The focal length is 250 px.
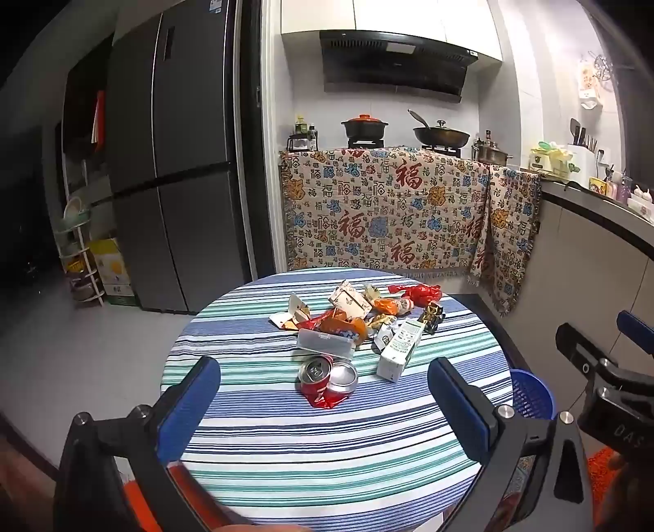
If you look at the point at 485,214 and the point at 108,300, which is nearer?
the point at 485,214

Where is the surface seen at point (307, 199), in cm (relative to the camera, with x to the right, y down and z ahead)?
(-6.6, -35.9, 104.7)

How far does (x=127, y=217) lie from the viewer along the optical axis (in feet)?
3.491

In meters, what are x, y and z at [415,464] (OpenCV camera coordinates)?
(0.116, 0.228, 0.238)

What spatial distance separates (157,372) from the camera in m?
1.002

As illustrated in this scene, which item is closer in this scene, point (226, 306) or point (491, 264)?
point (226, 306)

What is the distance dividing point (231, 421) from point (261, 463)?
8.1cm

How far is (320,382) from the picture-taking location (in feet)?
1.093

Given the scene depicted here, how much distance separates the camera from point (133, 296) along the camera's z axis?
136.9 centimetres

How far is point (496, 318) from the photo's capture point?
1049 millimetres

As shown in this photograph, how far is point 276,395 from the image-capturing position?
0.352 m

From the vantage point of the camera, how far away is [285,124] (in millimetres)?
1072

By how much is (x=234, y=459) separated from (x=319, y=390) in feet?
0.514

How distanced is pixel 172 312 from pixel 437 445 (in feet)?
5.305

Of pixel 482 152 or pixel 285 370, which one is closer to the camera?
pixel 285 370

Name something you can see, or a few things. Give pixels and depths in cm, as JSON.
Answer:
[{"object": "table", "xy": [253, 442], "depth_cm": 27.6}]

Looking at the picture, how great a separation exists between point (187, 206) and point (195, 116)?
1.427 ft

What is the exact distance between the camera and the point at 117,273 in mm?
1288
